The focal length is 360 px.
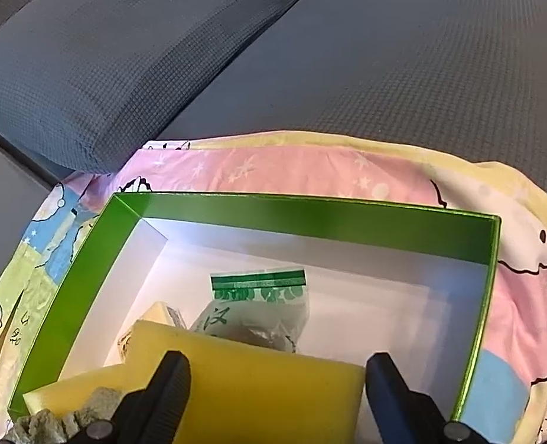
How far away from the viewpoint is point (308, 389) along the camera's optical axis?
108mm

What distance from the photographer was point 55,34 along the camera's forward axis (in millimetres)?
416

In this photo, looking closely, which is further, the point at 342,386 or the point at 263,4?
the point at 263,4

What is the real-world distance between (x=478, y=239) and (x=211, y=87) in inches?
19.75

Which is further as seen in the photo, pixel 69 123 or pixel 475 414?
pixel 69 123

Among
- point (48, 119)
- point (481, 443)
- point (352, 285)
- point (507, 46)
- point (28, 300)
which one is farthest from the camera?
point (28, 300)

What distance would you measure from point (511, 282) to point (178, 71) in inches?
20.23

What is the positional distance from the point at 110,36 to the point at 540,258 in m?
0.58

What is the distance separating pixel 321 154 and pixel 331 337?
153mm

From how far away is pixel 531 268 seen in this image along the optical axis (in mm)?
179

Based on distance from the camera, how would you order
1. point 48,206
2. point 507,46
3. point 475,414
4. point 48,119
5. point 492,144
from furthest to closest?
point 48,206
point 48,119
point 507,46
point 492,144
point 475,414

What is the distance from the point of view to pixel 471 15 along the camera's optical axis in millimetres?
353

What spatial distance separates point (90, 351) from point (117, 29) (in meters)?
0.46

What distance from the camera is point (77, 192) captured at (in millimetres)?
587

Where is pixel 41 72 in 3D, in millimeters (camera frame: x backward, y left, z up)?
(-409, 327, 225)

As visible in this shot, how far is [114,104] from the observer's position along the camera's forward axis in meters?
0.45

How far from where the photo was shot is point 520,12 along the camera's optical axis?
0.32 meters

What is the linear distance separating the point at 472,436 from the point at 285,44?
0.56m

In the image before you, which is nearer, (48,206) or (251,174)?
(251,174)

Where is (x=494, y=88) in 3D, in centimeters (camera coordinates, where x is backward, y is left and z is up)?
(-26.2, -19.2, 12.4)

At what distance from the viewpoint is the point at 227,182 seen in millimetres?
346

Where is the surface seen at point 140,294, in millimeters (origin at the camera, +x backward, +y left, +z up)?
(-294, 116, -61)

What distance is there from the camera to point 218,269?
0.883ft
